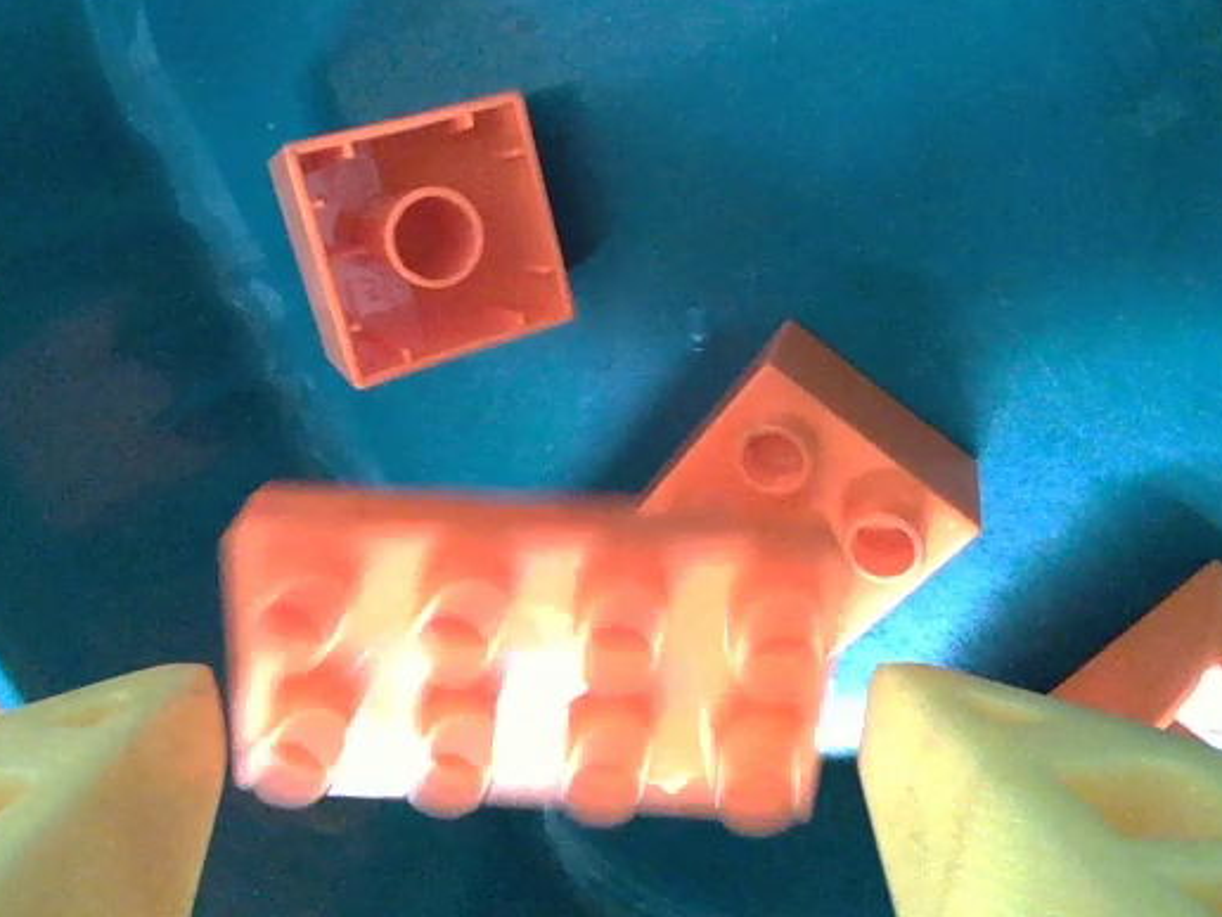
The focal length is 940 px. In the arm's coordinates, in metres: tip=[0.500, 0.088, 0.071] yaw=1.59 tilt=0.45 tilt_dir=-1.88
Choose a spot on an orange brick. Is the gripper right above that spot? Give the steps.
Orange brick: pixel (806, 441)
Going straight down, the gripper lands at: (582, 651)
Offset right in the picture ≈ 0.018 m
Offset up in the picture ≈ 0.018 m
Picture right, in the arm's axes = (cos(yaw), sin(yaw)) = (cos(1.59), sin(1.59)) = (-0.019, 1.000)
Picture up, in the arm's axes = (-sin(yaw), cos(yaw)) = (-1.000, -0.019)
Move = offset right * picture right + offset up * picture up = 0.018 * (-0.019, 1.000) + 0.018 * (-1.000, -0.019) = (-0.018, 0.018) m
Goal = tip + move = (0.500, 0.088) + (-0.018, 0.018) = (0.482, 0.106) m
Distance to move = sqrt((-0.018)^2 + 0.018^2) = 0.025 m
Lined up (within 0.02 m)? 0.025 >= 0.02, so no
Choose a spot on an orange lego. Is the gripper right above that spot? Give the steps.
Orange lego: pixel (422, 231)
Going straight down, the gripper lands at: (582, 651)
Offset right in the picture ≈ -0.033 m
Offset up in the picture ≈ 0.040 m
Picture right, in the arm's axes = (cos(yaw), sin(yaw)) = (cos(1.59), sin(1.59)) = (-0.019, 1.000)
Picture up, in the arm's axes = (-sin(yaw), cos(yaw)) = (-1.000, -0.019)
Move = offset right * picture right + offset up * picture up = -0.033 * (-0.019, 1.000) + 0.040 * (-1.000, -0.019) = (-0.039, -0.034) m
Goal = tip + move = (0.500, 0.088) + (-0.039, -0.034) = (0.461, 0.054) m
Distance to move = sqrt((-0.039)^2 + (-0.034)^2) = 0.052 m
Lined up (within 0.02 m)? 0.052 >= 0.02, so no
